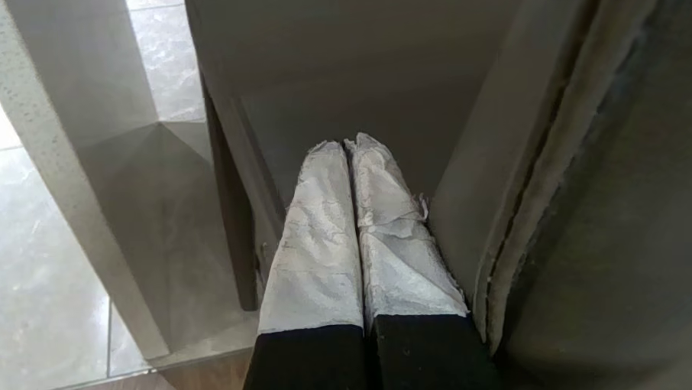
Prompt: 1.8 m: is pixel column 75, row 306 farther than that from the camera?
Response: no

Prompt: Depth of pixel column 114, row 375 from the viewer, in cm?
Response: about 75.5 cm

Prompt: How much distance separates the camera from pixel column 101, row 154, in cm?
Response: about 55.9 cm

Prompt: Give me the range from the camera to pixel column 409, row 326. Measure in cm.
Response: about 8.4 cm

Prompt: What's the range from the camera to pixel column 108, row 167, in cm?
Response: about 58.3 cm

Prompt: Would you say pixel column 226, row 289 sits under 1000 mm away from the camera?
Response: yes

